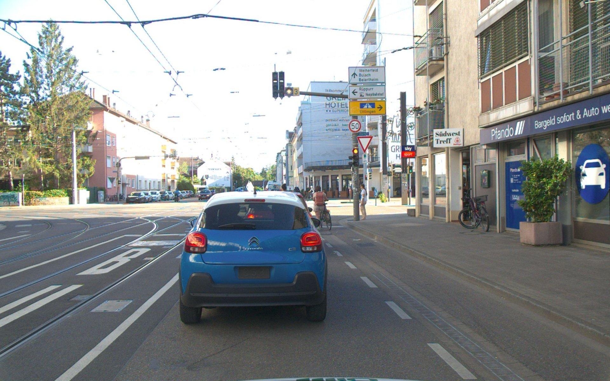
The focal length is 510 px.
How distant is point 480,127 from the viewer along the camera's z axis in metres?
14.9

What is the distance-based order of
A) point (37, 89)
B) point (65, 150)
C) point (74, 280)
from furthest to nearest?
point (65, 150), point (37, 89), point (74, 280)

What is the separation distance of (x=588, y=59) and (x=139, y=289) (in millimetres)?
9076

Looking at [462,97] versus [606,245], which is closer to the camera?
[606,245]

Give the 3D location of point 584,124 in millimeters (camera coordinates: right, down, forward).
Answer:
(5697, -1247, 10664)

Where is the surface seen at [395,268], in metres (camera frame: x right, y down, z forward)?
(1.68, 1.52, 10.13)

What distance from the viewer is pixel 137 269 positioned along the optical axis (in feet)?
32.6

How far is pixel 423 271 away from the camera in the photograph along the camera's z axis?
31.4 feet

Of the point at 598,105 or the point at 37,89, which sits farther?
the point at 37,89

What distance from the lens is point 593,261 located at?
899 centimetres

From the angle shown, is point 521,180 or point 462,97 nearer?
point 521,180

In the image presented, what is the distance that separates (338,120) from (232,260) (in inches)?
2749

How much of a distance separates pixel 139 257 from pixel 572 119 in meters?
9.73

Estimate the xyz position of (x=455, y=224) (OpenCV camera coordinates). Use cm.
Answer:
(505, 123, 1776)

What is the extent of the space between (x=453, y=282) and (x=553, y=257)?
240cm

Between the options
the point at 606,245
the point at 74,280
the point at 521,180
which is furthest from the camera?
the point at 521,180

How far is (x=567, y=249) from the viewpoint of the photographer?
418 inches

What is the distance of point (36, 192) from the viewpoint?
187 feet

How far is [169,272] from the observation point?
950cm

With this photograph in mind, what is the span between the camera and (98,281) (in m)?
8.57

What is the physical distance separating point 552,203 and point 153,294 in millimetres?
8798

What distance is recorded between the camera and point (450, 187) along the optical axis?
18991 millimetres

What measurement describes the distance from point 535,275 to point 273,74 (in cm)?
1686
